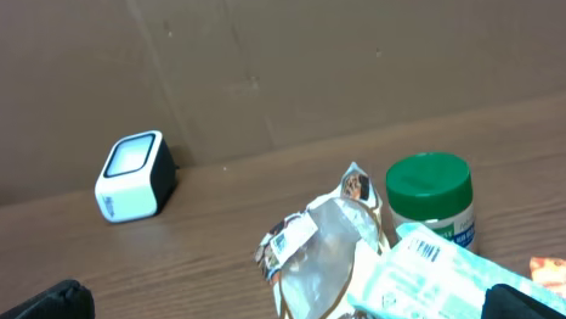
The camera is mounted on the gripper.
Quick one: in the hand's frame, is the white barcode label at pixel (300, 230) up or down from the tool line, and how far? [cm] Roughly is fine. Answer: Down: 15 centimetres
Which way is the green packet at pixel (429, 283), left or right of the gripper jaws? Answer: Right
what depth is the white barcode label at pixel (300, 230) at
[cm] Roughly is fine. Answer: Around 38 centimetres
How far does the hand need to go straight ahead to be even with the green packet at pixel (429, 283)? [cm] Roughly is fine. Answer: Around 12 centimetres
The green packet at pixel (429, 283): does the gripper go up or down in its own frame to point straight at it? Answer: Down
